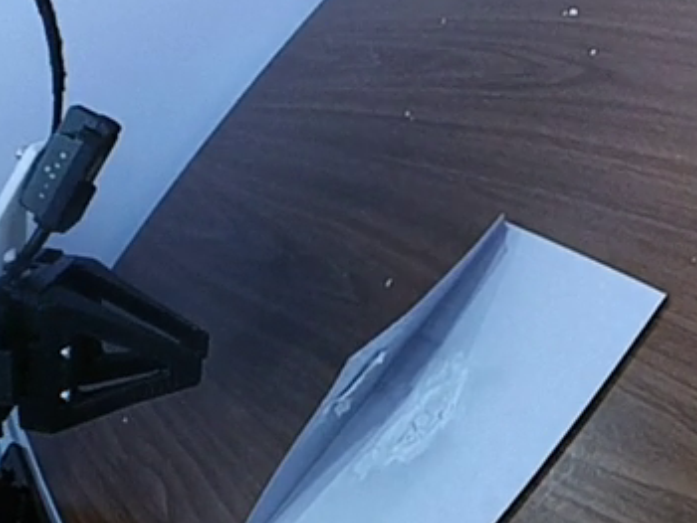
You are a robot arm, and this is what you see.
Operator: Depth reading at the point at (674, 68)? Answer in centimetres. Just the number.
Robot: 35.4
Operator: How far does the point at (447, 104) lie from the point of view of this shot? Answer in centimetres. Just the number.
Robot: 46.6
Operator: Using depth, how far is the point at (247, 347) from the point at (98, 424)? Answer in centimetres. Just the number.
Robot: 17.4
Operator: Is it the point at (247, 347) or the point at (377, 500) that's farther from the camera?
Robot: point at (247, 347)
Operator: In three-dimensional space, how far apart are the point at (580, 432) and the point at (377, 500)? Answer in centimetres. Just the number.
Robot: 10.4
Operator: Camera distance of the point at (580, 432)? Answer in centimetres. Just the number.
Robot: 27.2
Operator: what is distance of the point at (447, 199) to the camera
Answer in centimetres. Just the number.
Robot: 41.0
